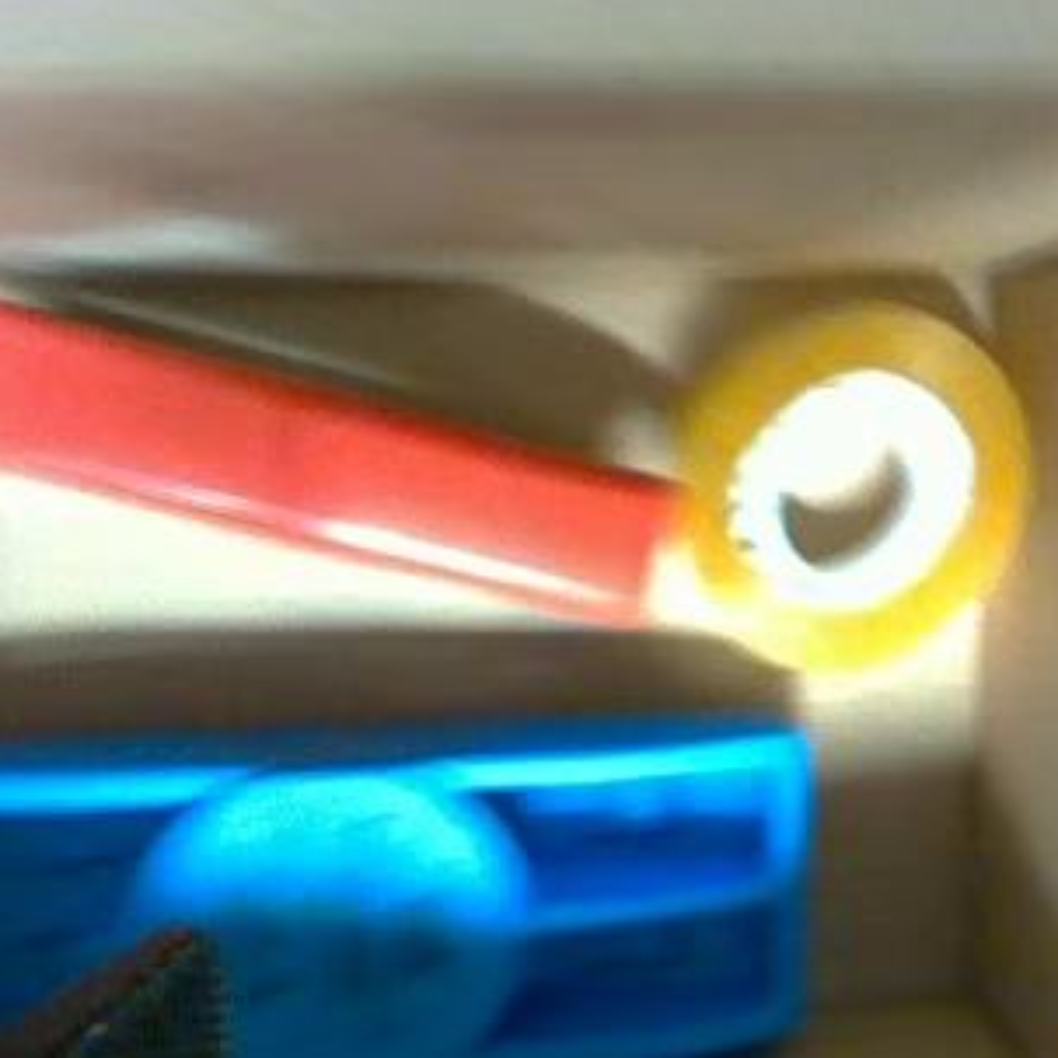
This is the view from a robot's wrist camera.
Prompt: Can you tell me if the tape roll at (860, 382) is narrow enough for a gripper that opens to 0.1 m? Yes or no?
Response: yes

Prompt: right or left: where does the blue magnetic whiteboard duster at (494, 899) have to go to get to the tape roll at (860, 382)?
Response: right

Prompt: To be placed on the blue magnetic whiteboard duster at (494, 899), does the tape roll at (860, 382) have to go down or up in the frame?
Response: down

